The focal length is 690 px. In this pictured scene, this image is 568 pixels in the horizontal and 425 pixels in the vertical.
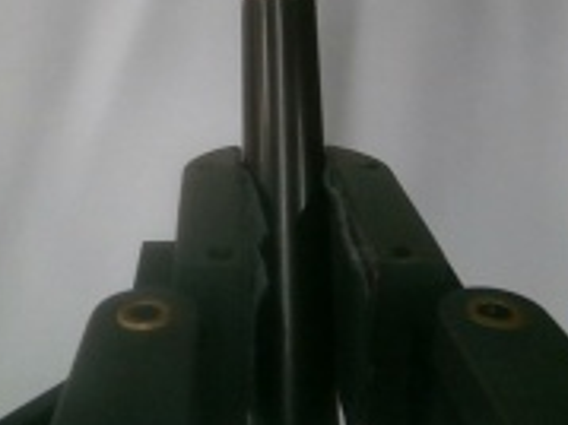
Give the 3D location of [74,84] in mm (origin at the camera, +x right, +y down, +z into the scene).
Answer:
(-66, -40, 208)

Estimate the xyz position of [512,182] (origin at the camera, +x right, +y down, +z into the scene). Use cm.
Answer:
(6.9, -1.0, 21.8)

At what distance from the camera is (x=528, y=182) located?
0.219 m

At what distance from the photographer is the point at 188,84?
0.216 m

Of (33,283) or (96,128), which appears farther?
(96,128)

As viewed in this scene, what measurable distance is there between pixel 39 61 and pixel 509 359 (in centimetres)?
18.5

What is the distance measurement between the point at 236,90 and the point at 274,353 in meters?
0.144

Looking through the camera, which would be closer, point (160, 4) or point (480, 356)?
point (480, 356)

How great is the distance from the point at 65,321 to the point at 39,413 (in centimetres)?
11.4

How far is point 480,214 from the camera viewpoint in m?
0.211

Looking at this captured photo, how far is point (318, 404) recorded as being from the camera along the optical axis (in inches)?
3.42

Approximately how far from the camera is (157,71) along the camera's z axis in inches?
8.49

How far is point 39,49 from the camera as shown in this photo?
21.1 centimetres

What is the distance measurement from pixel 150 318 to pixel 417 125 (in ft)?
0.556

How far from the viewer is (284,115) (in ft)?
0.293

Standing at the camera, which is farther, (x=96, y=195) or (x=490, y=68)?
(x=490, y=68)

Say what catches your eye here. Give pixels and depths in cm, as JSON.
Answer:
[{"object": "black handle", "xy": [284, 258], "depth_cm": 8.6}]

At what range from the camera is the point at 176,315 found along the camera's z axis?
0.067 metres
